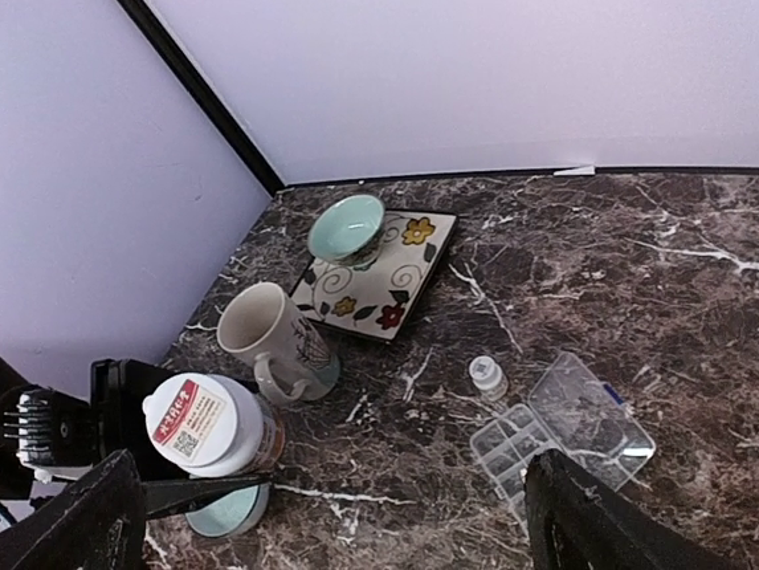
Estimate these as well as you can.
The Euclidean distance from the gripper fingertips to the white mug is 400 millimetres.
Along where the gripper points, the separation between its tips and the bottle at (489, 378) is 244 millimetres.
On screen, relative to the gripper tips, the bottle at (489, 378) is higher.
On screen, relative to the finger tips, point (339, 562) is lower.
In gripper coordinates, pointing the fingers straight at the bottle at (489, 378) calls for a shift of 142 millimetres to the right and 188 millimetres down.
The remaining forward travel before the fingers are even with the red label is 62 millimetres.
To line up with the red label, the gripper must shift left.
